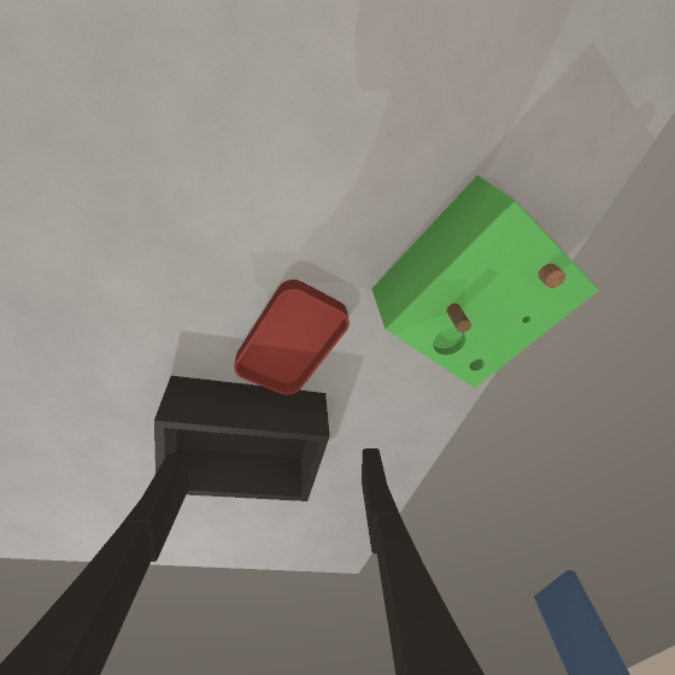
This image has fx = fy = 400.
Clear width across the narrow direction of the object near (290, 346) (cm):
5.7 centimetres
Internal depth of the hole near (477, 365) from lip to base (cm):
0.9 centimetres
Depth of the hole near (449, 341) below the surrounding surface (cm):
0.7 centimetres
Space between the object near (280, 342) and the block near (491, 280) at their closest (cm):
2.5 centimetres
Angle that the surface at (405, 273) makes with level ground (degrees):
90 degrees
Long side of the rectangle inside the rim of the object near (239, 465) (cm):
12.2 centimetres
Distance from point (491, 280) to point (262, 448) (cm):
27.1 centimetres
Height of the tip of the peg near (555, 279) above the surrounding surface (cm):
0.9 centimetres
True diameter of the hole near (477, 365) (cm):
1.1 centimetres
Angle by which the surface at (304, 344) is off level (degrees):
0 degrees
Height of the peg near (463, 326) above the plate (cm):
2.0 centimetres
